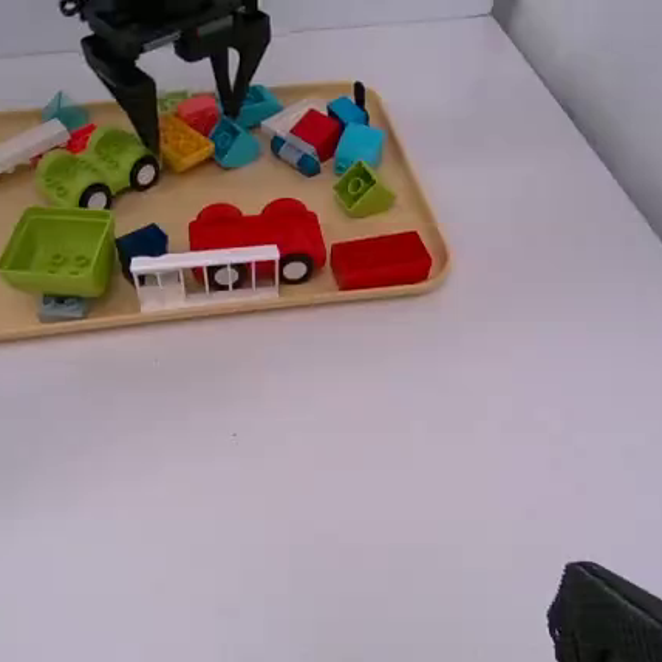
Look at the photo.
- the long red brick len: 2.7 in
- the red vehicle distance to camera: 16.9 in
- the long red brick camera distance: 16.6 in
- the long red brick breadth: 1.4 in
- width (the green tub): 2.9 in
